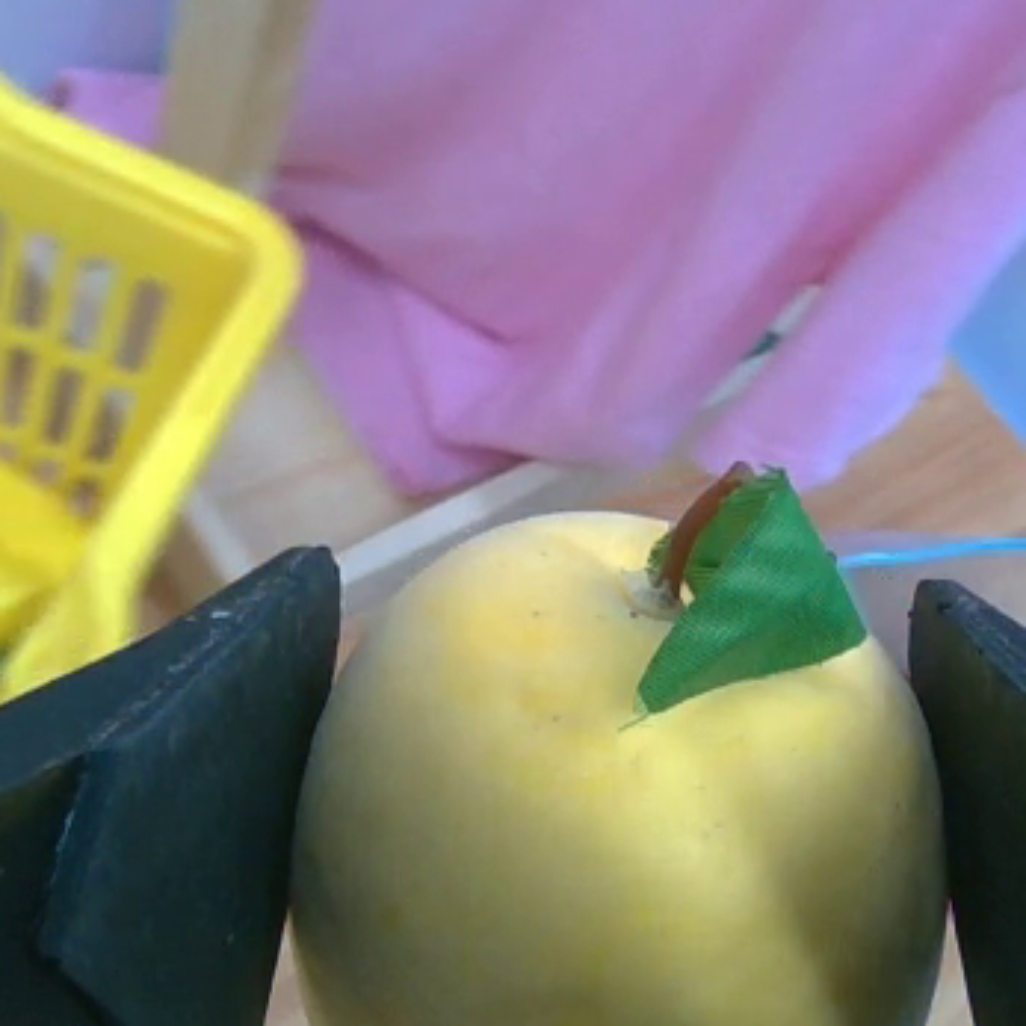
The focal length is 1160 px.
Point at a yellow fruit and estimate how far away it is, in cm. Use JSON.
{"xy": [595, 926], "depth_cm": 10.1}
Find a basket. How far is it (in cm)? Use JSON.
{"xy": [4, 282], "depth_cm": 33.6}
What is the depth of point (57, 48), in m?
0.594
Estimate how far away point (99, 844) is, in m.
0.081
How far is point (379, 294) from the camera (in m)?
0.621
